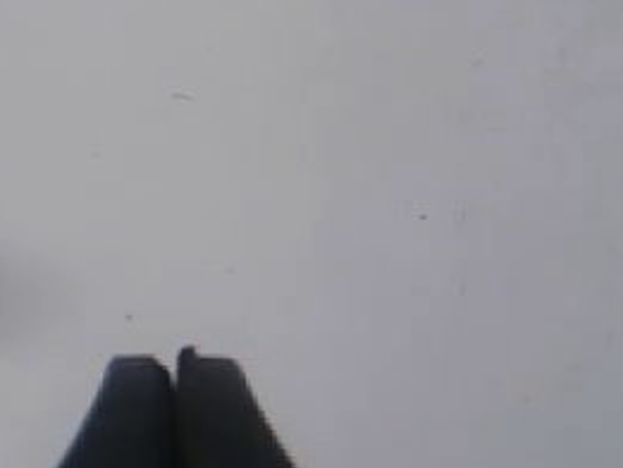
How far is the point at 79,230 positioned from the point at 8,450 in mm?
65

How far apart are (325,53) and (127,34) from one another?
61 mm

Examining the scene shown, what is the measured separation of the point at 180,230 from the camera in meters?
0.304

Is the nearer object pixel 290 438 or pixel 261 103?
pixel 290 438

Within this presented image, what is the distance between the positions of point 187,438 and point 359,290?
19.7 cm

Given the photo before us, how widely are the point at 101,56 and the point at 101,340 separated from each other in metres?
0.105

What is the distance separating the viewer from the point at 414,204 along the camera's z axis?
0.315m

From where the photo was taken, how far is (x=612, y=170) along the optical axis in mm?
327

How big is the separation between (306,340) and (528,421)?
5.2cm

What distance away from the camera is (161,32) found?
35.6 centimetres

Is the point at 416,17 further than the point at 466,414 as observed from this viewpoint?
Yes

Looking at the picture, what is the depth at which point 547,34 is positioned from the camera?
14.36 inches

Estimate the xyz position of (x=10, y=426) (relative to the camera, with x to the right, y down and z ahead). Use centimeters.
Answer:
(-6.8, 4.3, 26.3)

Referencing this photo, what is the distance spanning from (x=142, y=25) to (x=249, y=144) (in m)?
0.062

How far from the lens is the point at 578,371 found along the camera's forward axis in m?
0.284

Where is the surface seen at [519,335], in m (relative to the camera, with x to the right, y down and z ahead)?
(0.048, 0.023, 0.288)

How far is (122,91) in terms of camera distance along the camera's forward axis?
0.337 metres

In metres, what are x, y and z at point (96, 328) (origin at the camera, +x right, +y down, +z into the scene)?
(-0.052, 0.023, 0.282)

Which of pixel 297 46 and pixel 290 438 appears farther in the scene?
pixel 297 46

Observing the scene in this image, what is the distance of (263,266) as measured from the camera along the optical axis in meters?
0.298

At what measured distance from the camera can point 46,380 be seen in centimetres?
27.1
